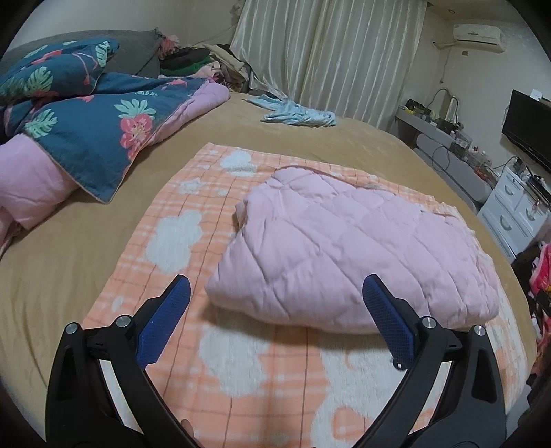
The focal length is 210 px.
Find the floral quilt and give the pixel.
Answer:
(86,138)

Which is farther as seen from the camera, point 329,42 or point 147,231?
point 329,42

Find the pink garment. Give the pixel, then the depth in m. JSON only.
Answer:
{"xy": [348, 248], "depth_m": 0.234}

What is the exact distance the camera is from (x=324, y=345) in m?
0.232

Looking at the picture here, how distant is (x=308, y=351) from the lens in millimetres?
223

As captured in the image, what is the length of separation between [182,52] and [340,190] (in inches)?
77.55

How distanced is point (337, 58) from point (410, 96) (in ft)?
3.830

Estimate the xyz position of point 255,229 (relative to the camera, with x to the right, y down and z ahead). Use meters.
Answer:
(-0.022, 0.011, 0.234)

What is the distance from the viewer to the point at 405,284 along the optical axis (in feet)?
0.689

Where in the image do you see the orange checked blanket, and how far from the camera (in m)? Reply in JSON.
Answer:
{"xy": [193, 207], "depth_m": 0.396}

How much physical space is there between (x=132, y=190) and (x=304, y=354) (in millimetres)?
469

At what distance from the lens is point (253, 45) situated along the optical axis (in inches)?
73.01

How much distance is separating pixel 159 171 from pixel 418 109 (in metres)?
3.055

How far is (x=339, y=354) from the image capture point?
0.737ft

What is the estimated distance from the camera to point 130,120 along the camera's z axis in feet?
1.329

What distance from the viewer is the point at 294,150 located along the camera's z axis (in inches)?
27.80

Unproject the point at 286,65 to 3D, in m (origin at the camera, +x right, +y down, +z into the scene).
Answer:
(0.137, -1.801, 2.010)

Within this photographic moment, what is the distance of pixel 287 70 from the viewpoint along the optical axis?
6.738ft

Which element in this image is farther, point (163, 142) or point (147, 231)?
point (163, 142)

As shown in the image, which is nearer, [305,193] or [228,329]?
[228,329]
